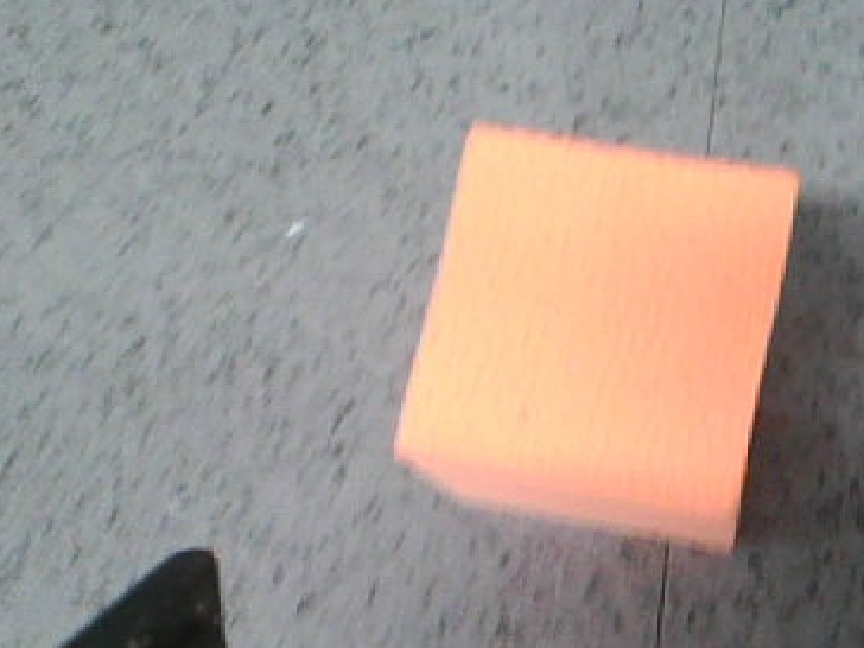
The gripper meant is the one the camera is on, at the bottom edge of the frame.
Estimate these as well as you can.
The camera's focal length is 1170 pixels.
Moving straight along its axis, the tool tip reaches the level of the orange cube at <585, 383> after 0.08 m.
